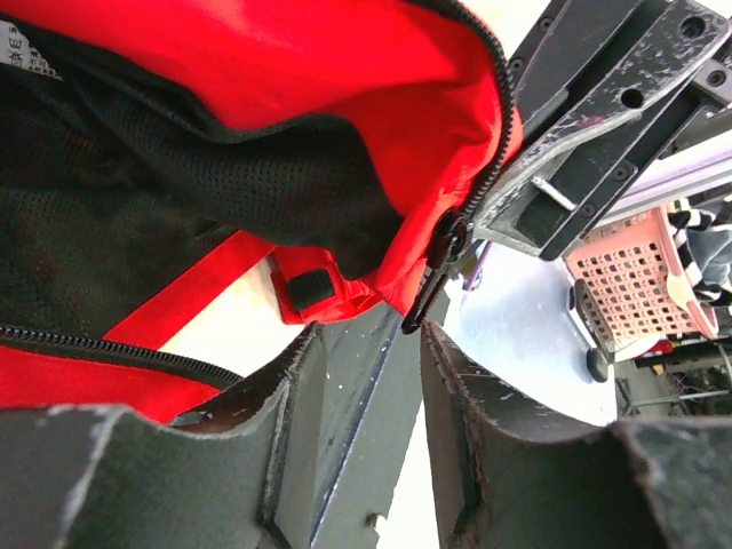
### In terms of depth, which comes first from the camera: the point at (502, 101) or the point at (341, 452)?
The point at (502, 101).

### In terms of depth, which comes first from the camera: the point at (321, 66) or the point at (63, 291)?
The point at (321, 66).

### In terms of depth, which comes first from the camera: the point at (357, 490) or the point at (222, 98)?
The point at (222, 98).

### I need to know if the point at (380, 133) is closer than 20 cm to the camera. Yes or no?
Yes.

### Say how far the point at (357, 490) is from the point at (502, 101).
Roughly 25.8 cm.

